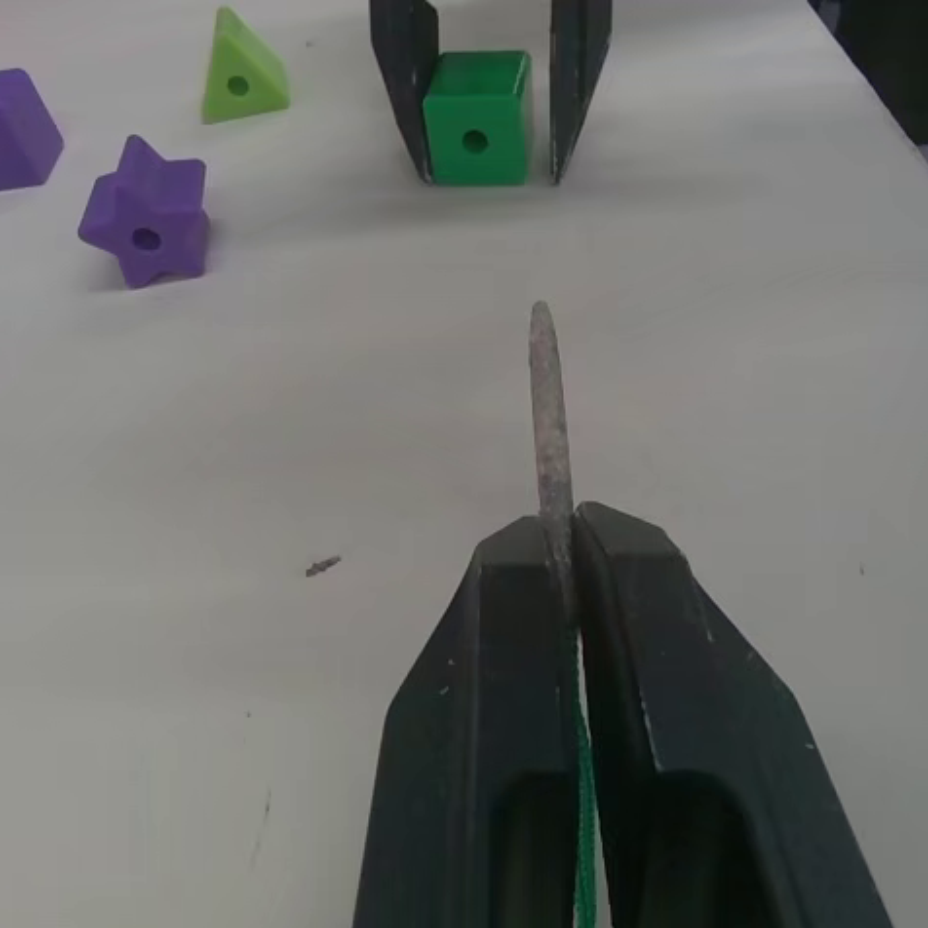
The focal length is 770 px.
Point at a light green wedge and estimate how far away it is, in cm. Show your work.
Position in the image: (242, 69)
Edge pixels: (209, 65), (283, 65)
Span in pixels = 283 - 209 = 74 px
Physical span: about 2.8 cm
Depth = focal length * physical span / span in pixels = 770 * 2.8 / 74 = 29.1 cm
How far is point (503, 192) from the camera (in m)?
0.234
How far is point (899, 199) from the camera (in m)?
0.215
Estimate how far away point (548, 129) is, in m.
0.255
